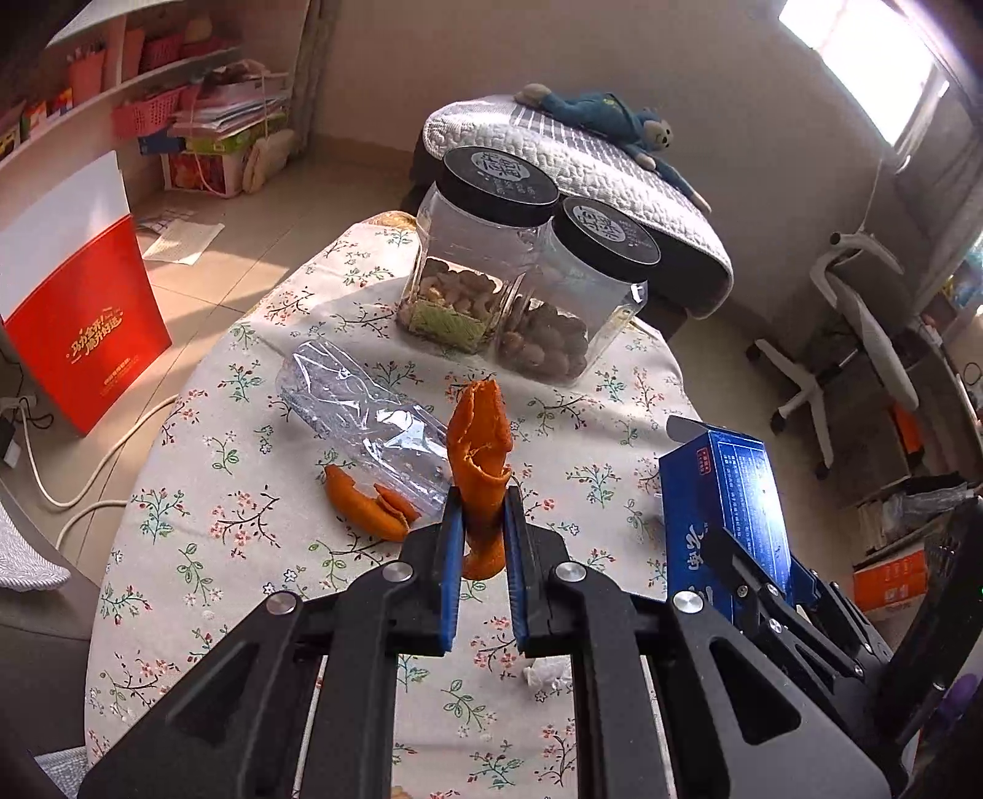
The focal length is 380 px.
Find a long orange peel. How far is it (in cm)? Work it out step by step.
Position in the image: (479, 436)
Opposite edges: (455, 482), (511, 476)
Span in the image = √((511 − 455)² + (482 − 476)²) = 56 px
Actual span ≈ 1.5 cm
Distance from the camera = focal length × actual span ÷ span in the image = 380 × 1.5 ÷ 56 = 10.2 cm
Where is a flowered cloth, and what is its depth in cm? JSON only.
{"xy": [230, 520], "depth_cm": 21.0}
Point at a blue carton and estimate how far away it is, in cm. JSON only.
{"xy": [718, 478], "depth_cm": 15.9}
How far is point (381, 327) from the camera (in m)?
0.34
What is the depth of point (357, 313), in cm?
33.9
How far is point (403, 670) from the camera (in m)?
0.20
